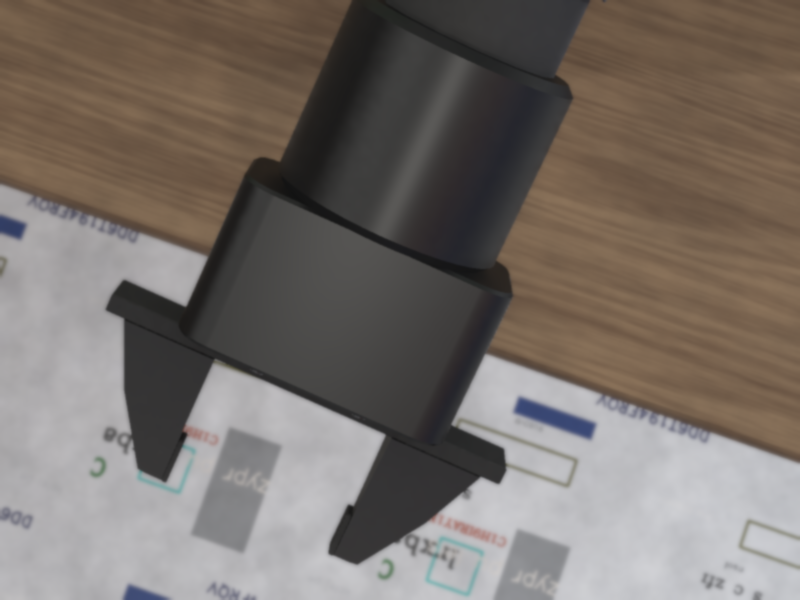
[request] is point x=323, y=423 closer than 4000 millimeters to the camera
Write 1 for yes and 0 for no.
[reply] 1
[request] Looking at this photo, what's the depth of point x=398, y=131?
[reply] 554 millimeters.
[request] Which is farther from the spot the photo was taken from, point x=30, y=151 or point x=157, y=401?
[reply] Point x=30, y=151.
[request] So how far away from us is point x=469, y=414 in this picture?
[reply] 1789 millimeters.
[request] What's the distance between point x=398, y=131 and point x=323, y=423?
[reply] 1246 millimeters.
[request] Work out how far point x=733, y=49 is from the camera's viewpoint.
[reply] 1019 millimeters.
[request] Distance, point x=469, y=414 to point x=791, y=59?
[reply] 817 millimeters.
